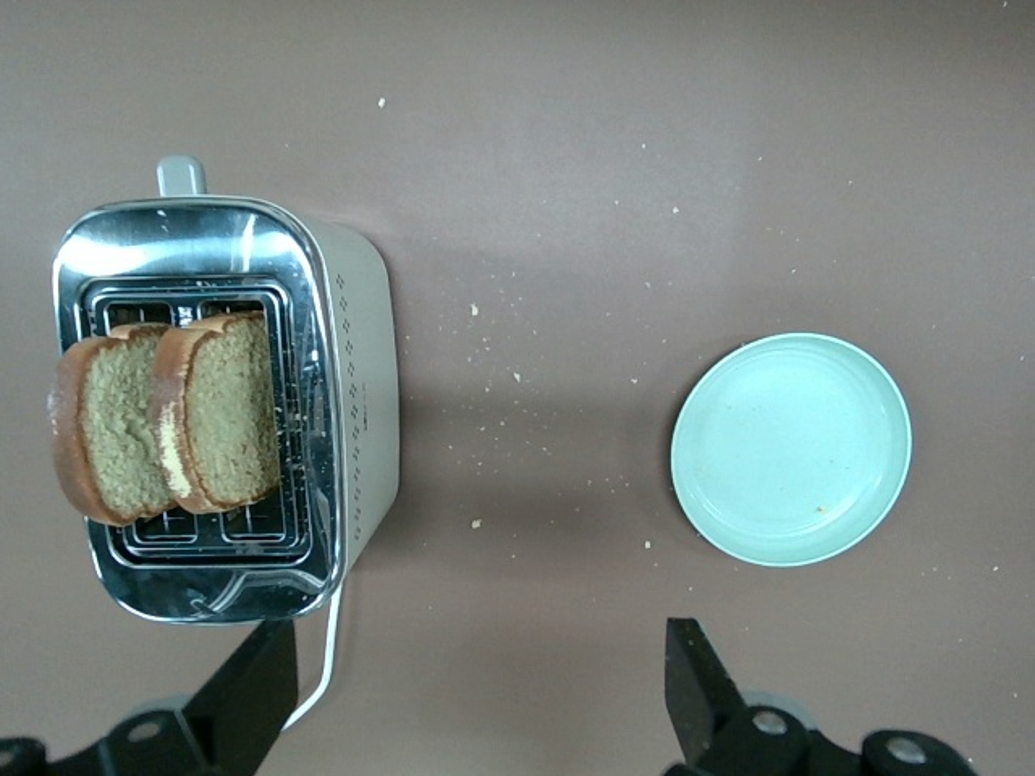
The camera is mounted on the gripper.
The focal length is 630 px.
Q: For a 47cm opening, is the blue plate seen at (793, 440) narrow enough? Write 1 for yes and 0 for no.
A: 1
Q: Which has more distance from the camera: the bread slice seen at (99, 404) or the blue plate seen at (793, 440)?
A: The blue plate
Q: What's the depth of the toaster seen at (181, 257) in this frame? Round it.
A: About 33cm
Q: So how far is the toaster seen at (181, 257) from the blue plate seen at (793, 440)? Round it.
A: About 47cm
